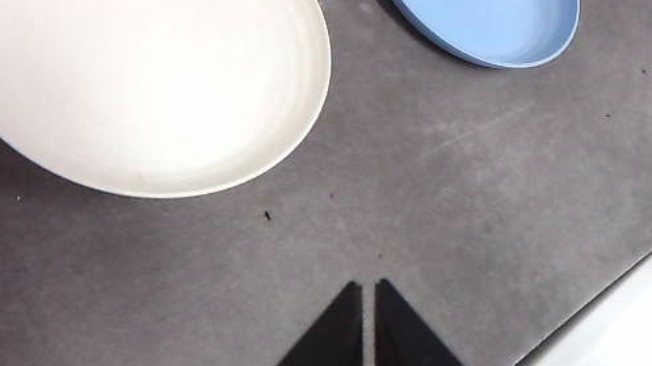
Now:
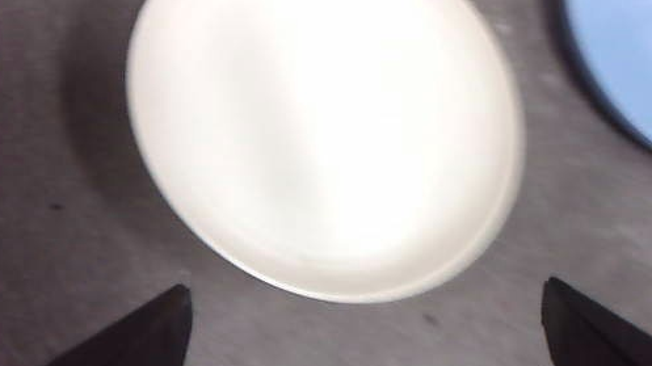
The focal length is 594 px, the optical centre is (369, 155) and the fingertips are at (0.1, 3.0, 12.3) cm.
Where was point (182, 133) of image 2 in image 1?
[2, 75]
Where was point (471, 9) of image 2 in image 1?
out of view
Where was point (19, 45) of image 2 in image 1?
out of view
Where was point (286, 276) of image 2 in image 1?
[117, 184]
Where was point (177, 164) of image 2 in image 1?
[0, 101]
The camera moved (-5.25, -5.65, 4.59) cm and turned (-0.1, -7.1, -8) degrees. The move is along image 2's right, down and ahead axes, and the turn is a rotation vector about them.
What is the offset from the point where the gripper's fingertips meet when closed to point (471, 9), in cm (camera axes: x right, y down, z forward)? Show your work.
Same point in image 1: out of view, so can't triangulate
Depth ≈ 35.6 cm
Right of the camera = (x - centre x) * depth / focal length = (471 - 369) * 35.6 / 594 = 6.1 cm
Down from the camera = (y - centre y) * depth / focal length = (9 - 155) * 35.6 / 594 = -8.8 cm
Offset = (right, down, depth) - fingertips = (6.1, -8.8, 35.6) - (0.1, 3.0, 12.3) = (6.0, -11.8, 23.3) cm
If I closed now, would that point be between the fingertips? no
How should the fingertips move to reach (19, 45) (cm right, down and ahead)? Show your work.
Same point in image 1: out of view, so can't triangulate
Depth ≈ 27.2 cm
Right of the camera = (x - centre x) * depth / focal length = (19 - 369) * 27.2 / 594 = -16.0 cm
Down from the camera = (y - centre y) * depth / focal length = (45 - 155) * 27.2 / 594 = -5.0 cm
Offset = (right, down, depth) - fingertips = (-16.0, -5.0, 27.2) - (0.1, 3.0, 12.3) = (-16.1, -8.0, 14.9) cm
If I closed now, would that point be between the fingertips? no
